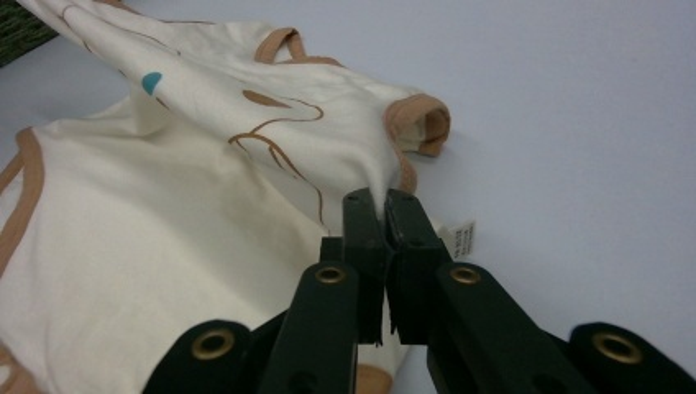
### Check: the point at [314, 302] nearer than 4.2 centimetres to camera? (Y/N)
N

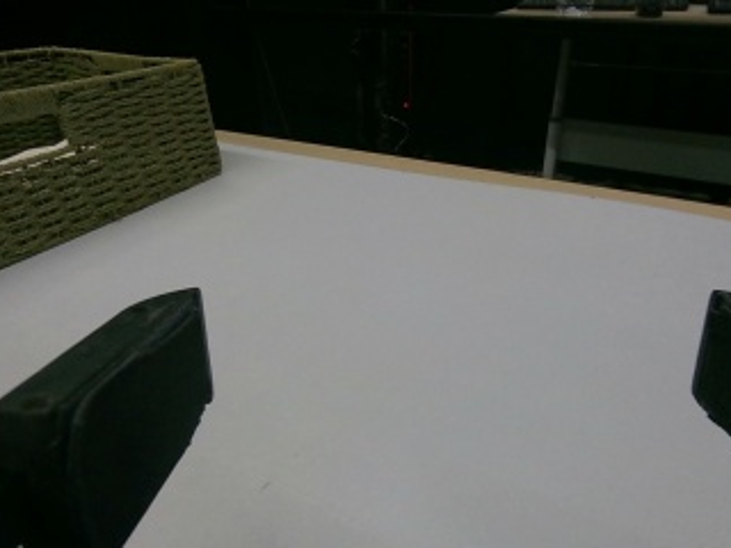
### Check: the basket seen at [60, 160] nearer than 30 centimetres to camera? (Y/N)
N

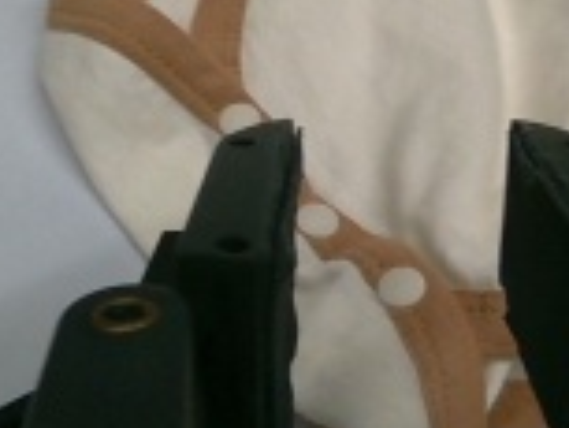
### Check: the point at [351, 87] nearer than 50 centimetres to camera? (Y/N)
Y

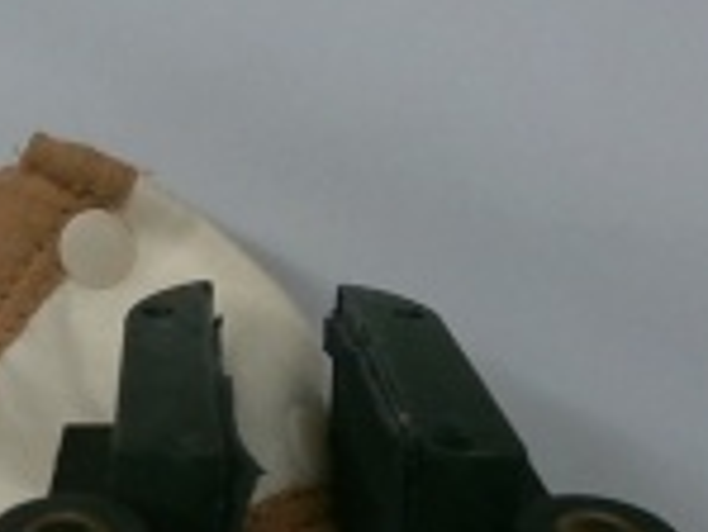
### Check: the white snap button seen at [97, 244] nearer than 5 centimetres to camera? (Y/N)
N

